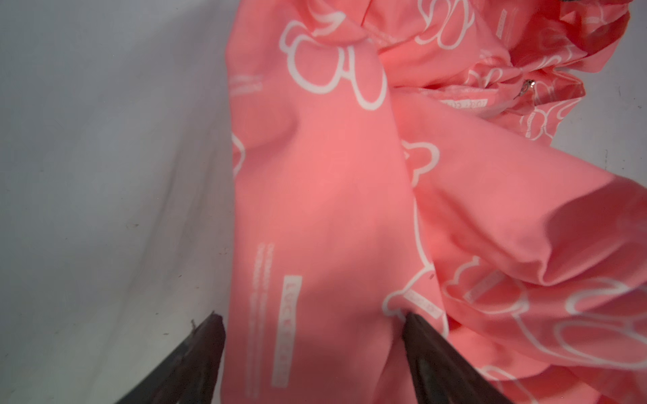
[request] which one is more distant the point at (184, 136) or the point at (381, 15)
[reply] point at (184, 136)
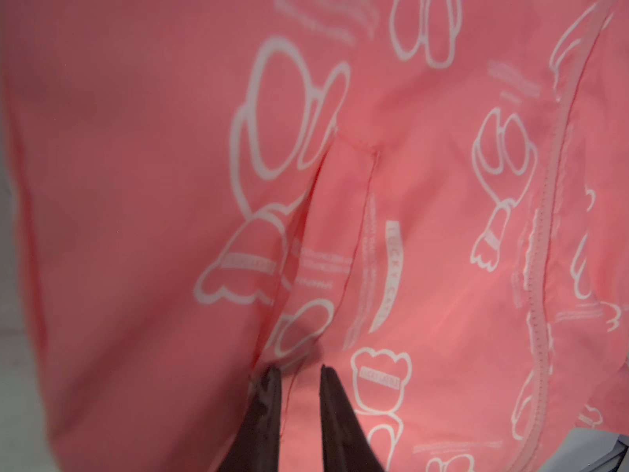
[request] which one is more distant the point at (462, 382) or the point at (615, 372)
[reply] point at (615, 372)
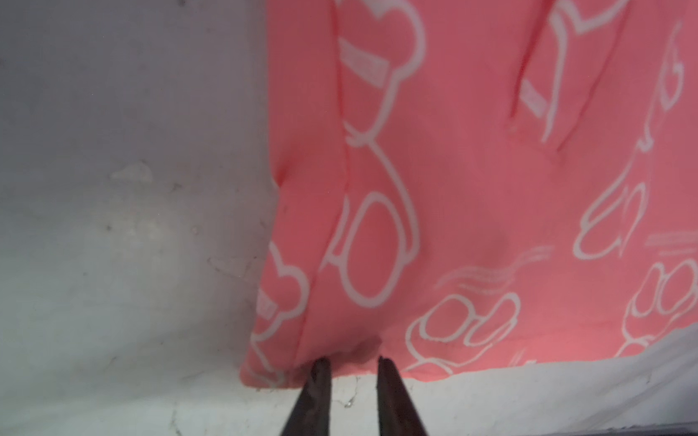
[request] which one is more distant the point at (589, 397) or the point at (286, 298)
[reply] point at (589, 397)
